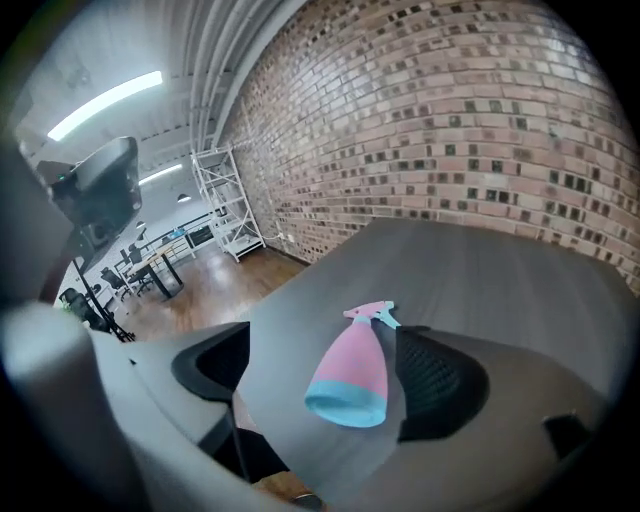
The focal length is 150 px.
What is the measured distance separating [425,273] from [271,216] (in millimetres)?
1995

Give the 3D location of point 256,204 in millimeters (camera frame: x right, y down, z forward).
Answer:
(-1022, -763, 2240)

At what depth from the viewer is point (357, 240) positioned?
21.64 inches

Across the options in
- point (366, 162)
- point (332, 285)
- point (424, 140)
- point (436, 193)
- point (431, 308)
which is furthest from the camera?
point (366, 162)

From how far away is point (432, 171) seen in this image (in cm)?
53.1

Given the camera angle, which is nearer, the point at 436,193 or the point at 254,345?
the point at 254,345

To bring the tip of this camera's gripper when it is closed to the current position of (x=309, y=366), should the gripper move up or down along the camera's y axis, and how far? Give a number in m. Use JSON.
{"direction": "down", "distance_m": 0.131}

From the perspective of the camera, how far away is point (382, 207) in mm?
812

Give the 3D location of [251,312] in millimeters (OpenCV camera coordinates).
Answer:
(-172, 151, 341)

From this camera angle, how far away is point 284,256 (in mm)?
2334

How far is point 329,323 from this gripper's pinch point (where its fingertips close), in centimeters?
19.0

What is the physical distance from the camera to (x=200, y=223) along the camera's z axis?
13.320 ft

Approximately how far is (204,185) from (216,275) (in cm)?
150.7

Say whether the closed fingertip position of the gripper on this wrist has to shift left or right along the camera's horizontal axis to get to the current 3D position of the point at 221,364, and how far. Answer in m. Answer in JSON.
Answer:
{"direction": "left", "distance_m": 0.036}

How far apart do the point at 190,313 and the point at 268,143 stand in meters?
2.273

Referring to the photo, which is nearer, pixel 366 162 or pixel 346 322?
pixel 346 322

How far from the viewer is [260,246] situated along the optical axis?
290.5 centimetres

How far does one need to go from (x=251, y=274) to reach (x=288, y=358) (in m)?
2.084

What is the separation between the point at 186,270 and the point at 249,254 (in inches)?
73.49

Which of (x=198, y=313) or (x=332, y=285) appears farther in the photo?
(x=198, y=313)

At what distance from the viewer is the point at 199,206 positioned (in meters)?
4.034

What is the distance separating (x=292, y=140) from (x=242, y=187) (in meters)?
1.694

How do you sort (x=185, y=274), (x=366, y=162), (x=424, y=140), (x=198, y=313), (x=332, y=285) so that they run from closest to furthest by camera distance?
1. (x=332, y=285)
2. (x=424, y=140)
3. (x=366, y=162)
4. (x=198, y=313)
5. (x=185, y=274)

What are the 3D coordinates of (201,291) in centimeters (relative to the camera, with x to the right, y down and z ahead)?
(-186.4, 61.9, 195.9)

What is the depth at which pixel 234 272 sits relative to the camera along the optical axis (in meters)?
2.256

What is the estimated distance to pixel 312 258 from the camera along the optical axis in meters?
1.715

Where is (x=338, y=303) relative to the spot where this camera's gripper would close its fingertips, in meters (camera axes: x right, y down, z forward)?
(0.046, 0.058, 0.208)
